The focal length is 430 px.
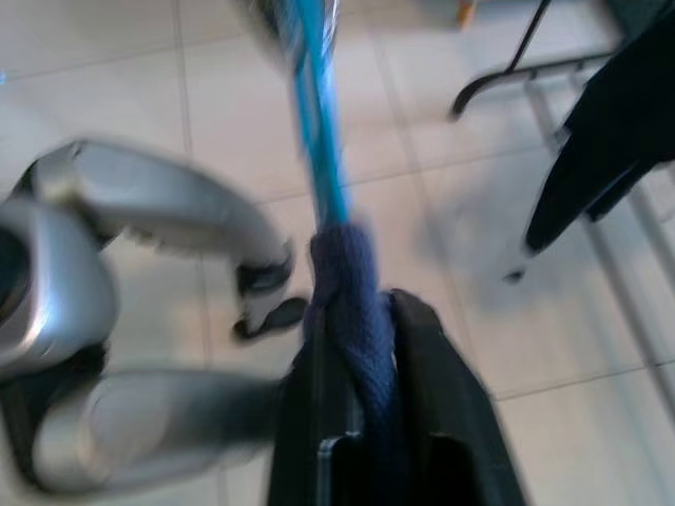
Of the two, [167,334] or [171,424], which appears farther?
[167,334]

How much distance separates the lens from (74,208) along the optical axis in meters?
0.33

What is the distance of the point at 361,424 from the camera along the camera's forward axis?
6.6 cm

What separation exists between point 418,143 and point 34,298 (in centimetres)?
77.1

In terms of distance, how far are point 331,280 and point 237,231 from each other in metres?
0.40

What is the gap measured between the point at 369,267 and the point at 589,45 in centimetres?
110.9

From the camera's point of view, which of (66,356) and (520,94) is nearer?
(66,356)

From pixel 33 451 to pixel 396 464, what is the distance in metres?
0.31

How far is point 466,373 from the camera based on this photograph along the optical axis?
7.2 centimetres

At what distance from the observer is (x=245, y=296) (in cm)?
62.7

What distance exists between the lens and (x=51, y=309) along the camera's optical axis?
26.9cm

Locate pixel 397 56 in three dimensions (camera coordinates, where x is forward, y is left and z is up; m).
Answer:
(0.963, -0.132, 0.424)

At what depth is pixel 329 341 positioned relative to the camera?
77 millimetres

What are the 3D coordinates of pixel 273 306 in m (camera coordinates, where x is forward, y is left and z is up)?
(0.685, 0.102, -0.095)

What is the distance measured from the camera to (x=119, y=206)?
1.158 ft

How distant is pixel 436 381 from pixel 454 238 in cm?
81.0

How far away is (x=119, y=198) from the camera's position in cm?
35.1

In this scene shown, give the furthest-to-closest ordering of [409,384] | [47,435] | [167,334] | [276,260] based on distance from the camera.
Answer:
1. [167,334]
2. [276,260]
3. [47,435]
4. [409,384]

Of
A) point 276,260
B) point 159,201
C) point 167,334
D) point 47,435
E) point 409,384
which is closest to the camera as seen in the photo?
point 409,384

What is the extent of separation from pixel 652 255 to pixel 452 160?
42.8 centimetres

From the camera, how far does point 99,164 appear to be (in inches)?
13.53

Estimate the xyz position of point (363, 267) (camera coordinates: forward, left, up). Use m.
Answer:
(0.083, -0.005, -0.004)
